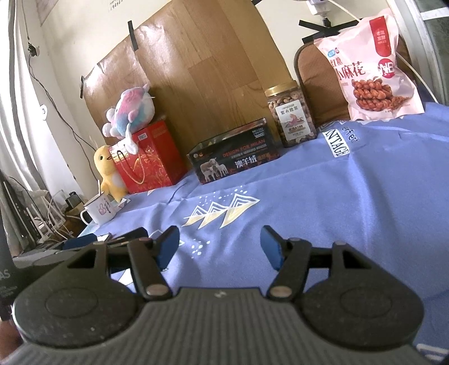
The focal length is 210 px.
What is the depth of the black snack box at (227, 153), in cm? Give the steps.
True size ≈ 19.8 cm
Edge pixels: (193, 167), (272, 137)
Size in pixels = sqrt((272 - 193)^2 + (167 - 137)^2) = 85 px
Depth = focal length * true size / size in pixels = 210 * 19.8 / 85 = 48.9 cm
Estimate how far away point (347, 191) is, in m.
0.235
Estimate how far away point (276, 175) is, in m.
0.381
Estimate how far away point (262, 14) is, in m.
0.438
